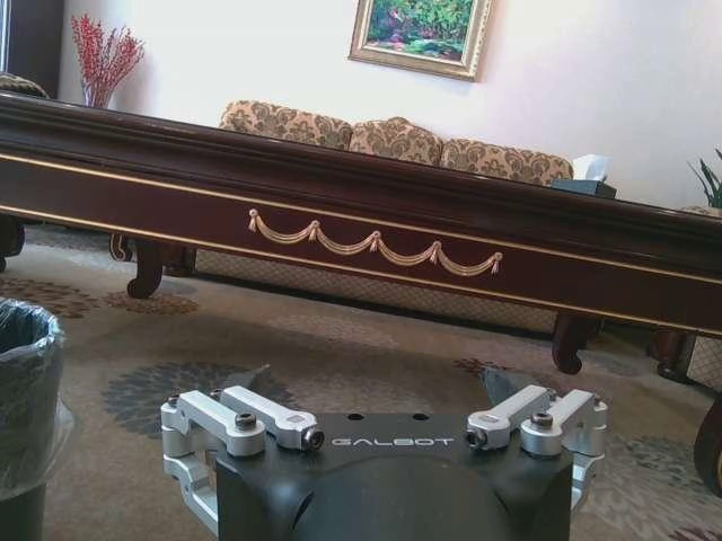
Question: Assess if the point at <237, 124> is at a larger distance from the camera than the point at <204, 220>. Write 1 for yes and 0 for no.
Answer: 1

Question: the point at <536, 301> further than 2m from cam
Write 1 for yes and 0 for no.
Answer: 0

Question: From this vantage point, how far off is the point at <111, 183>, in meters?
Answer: 0.783m

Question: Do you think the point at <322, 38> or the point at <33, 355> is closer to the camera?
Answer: The point at <33, 355>

